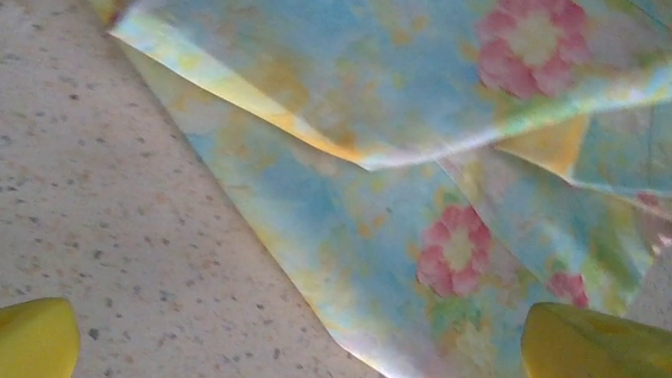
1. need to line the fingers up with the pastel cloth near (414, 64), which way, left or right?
That's right.
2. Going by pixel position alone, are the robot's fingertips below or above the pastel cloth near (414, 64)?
In the photo, the robot's fingertips are below the pastel cloth near (414, 64).
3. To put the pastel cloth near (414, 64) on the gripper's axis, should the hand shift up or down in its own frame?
Move the gripper up.
